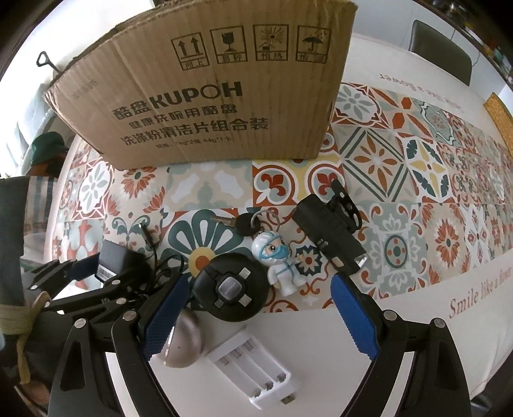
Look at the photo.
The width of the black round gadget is 5.2cm.
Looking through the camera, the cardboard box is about 9.2cm away.
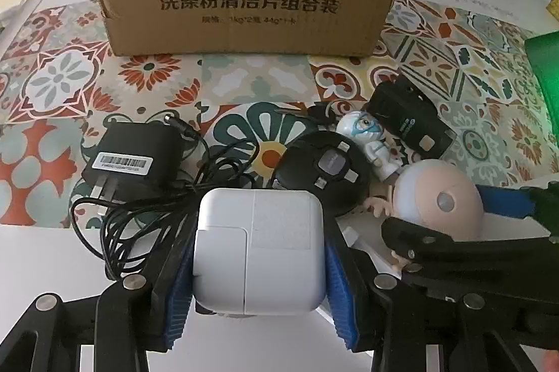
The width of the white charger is 4.1cm.
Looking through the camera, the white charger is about 9.3cm away.
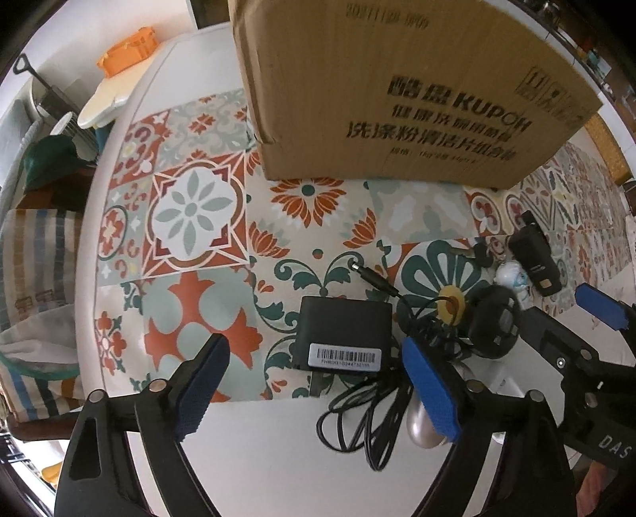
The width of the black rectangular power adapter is 5.1cm.
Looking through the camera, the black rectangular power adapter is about 12.3cm away.
